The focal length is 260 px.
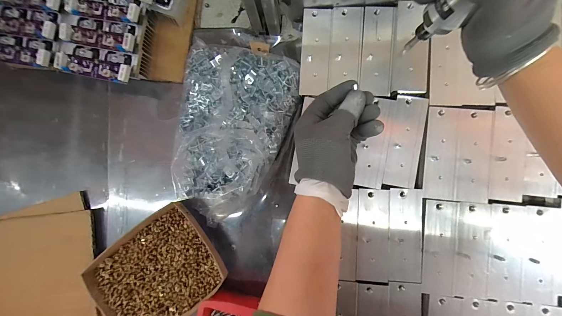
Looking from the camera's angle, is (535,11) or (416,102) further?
(416,102)

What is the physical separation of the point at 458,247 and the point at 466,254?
1.3 cm

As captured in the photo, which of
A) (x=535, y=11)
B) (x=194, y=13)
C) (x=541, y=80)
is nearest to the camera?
(x=535, y=11)

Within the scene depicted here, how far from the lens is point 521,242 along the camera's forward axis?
345 mm

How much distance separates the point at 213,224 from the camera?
1.251 ft

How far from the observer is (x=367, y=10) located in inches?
14.41

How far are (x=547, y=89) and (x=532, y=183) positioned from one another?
192 millimetres

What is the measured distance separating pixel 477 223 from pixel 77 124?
604mm

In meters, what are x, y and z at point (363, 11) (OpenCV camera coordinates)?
(0.115, -0.204, 0.367)

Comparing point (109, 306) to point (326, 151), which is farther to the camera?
point (109, 306)

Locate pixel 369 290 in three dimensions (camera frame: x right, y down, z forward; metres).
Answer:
(0.121, 0.180, 0.359)

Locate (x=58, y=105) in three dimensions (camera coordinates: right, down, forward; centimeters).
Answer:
(-36.8, -8.7, 43.5)

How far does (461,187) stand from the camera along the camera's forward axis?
35.4 centimetres

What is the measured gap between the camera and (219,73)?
1.170ft

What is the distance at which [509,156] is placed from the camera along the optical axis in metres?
0.349

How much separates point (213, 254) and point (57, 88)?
0.383 m

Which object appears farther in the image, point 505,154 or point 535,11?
point 505,154

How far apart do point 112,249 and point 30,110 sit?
0.886 feet

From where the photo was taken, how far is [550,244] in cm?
33.9

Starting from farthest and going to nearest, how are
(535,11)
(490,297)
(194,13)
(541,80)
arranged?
(194,13), (490,297), (541,80), (535,11)

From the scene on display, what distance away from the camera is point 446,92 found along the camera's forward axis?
1.170ft

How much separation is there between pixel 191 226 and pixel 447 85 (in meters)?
0.405

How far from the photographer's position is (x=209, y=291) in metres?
0.379
